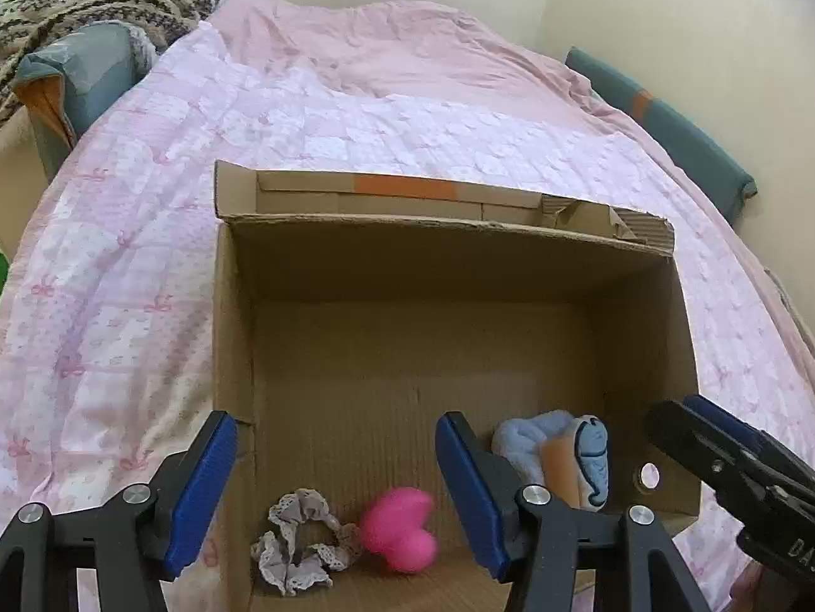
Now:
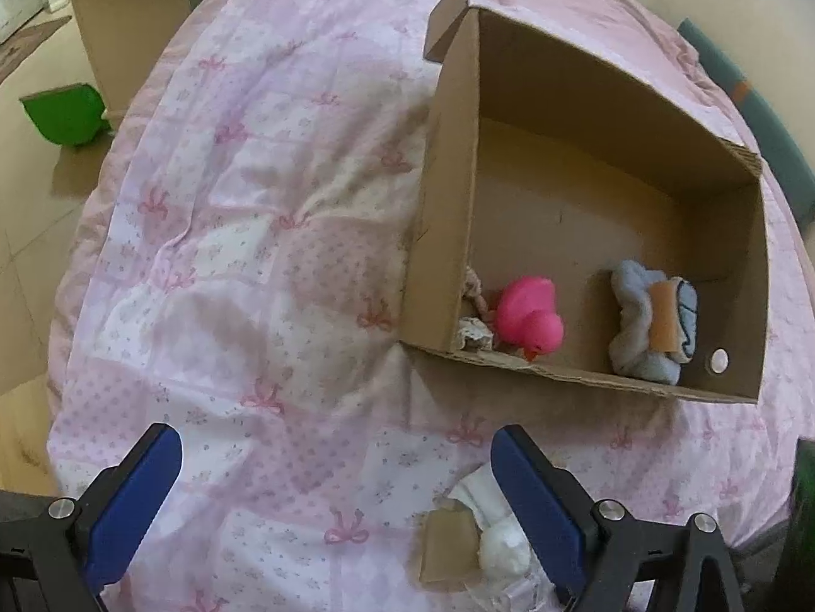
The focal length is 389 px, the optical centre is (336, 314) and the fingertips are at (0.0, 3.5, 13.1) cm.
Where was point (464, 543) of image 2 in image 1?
out of view
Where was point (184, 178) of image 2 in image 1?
[36, 424]
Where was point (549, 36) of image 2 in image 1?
[337, 218]
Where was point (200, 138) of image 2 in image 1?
[41, 381]
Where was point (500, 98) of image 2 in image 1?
[308, 286]
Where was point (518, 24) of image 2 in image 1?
[287, 222]
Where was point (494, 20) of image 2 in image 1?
[254, 227]
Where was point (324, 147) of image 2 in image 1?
[155, 371]
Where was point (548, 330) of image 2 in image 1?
[417, 552]
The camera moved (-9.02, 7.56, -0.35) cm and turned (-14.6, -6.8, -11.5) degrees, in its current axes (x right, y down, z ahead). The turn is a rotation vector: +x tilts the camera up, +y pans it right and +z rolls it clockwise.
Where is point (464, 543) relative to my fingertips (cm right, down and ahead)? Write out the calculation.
In image 1: out of view, so can't triangulate
Depth by eye ≈ 17.6 cm
Right of the camera ≈ 7.0 cm
Down from the camera ≈ 12.4 cm
Offset = (right, down, depth) − fingertips = (7.0, 12.4, 17.6) − (0.0, 3.5, 13.1) = (7.0, 8.9, 4.5) cm
Between the fingers? no
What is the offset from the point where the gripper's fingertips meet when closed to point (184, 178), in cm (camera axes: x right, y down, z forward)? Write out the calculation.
In image 1: (36, 424)
Lens distortion: too large to triangulate
Depth by eye ≈ 25.1 cm
Right of the camera ≈ -10.8 cm
Down from the camera ≈ -9.7 cm
Offset = (right, down, depth) − fingertips = (-10.8, -9.7, 25.1) − (0.0, 3.5, 13.1) = (-10.8, -13.2, 12.0) cm
Between the fingers? no
